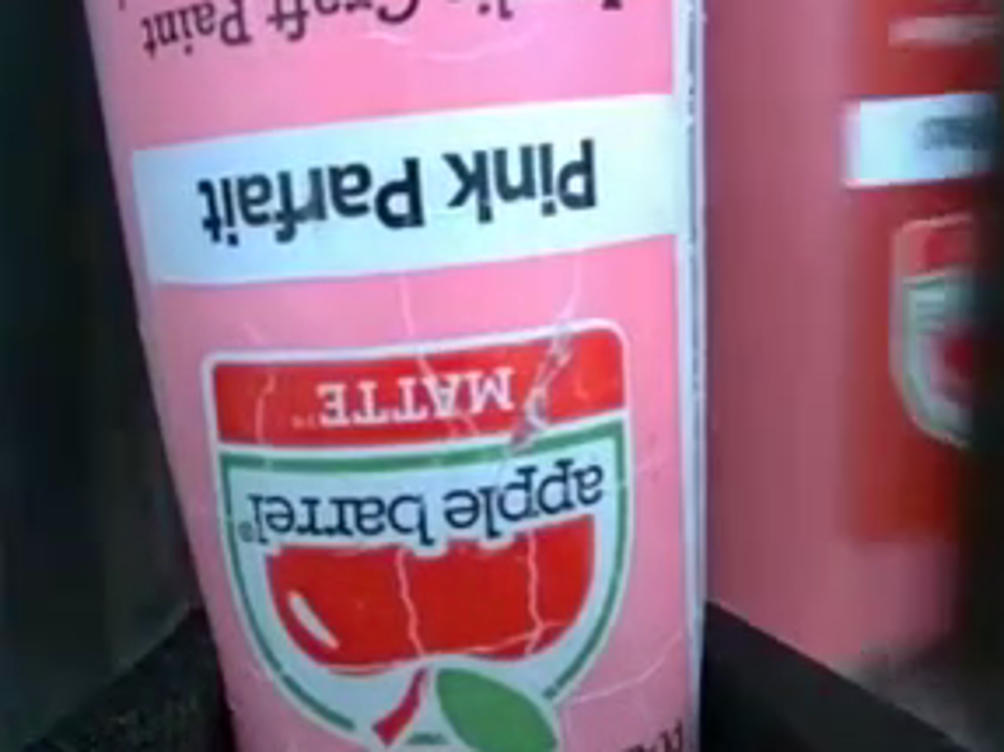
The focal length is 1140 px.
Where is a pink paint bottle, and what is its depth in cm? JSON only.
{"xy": [414, 341], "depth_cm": 7.1}
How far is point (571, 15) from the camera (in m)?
0.068
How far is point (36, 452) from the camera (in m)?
0.148
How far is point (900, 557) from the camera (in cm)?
13.3
